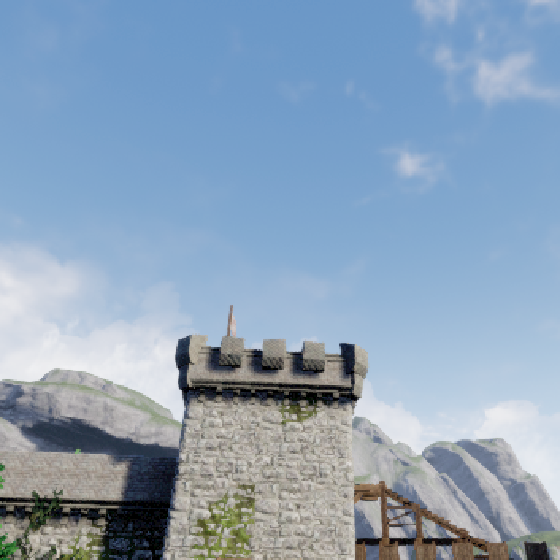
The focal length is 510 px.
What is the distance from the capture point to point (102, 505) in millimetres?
29236

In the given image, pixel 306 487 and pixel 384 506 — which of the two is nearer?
pixel 306 487

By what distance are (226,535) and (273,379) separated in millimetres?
8782

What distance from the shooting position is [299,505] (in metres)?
27.0

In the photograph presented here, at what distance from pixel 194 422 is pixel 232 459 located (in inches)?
122

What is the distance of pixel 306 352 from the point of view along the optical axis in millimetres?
31100

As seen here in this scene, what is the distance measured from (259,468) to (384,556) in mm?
8765

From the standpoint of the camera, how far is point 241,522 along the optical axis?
26476mm

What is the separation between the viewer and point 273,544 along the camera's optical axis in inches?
1020

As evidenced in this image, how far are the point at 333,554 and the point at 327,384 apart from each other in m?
9.19

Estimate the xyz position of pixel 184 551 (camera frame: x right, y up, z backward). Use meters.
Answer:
(-4.69, -14.02, -25.66)

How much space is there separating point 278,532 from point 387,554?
684 centimetres

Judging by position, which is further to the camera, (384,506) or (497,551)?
(384,506)

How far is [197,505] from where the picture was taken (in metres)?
26.9

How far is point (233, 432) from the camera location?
2920 centimetres

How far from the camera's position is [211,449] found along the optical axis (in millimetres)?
28589

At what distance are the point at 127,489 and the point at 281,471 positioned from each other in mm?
9100

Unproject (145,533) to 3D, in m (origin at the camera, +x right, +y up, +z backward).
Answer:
(-7.45, -14.61, -28.77)

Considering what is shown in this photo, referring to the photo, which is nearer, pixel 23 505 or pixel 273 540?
pixel 273 540

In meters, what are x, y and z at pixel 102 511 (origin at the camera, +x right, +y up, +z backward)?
(-9.87, -13.38, -29.06)

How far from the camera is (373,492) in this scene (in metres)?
31.8
